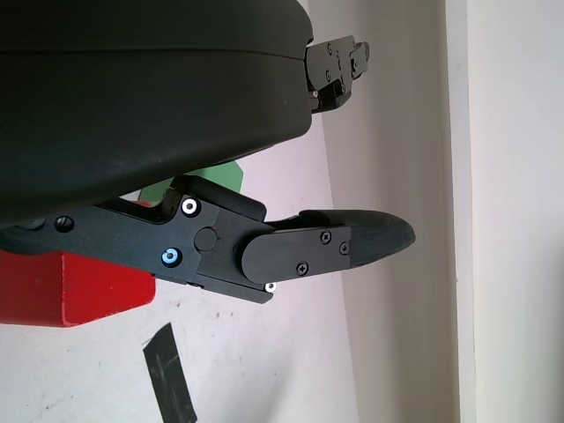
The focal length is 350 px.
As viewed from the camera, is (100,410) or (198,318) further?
(198,318)

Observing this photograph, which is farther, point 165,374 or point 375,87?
point 375,87

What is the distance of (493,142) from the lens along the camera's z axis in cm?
53.1

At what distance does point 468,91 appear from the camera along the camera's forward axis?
508mm

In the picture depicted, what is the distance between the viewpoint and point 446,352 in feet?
2.12

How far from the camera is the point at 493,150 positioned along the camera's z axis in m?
0.53

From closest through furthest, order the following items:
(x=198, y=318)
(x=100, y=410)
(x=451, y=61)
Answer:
(x=100, y=410) < (x=198, y=318) < (x=451, y=61)

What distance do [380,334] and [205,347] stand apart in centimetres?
49.9

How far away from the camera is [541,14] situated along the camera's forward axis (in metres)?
0.47

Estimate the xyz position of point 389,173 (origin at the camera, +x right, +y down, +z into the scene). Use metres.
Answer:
(0.183, -0.059, 0.581)

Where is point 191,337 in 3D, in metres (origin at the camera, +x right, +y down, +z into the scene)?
(-0.066, 0.095, 0.254)

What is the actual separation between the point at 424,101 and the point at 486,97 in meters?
0.09

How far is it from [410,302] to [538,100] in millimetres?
386

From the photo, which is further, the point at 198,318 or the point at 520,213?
the point at 520,213

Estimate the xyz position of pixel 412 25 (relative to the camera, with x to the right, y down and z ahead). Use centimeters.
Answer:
(19.4, -27.1, 50.6)

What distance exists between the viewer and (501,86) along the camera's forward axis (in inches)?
19.98

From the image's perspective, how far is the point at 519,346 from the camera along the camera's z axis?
2.013ft

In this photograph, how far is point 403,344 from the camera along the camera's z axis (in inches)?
26.29

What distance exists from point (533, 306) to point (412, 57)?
1.524 feet

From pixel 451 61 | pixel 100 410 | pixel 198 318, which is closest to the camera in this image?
pixel 100 410

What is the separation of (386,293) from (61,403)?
0.58 metres

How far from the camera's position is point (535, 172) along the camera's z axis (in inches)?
20.81

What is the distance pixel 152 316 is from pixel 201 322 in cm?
5.7
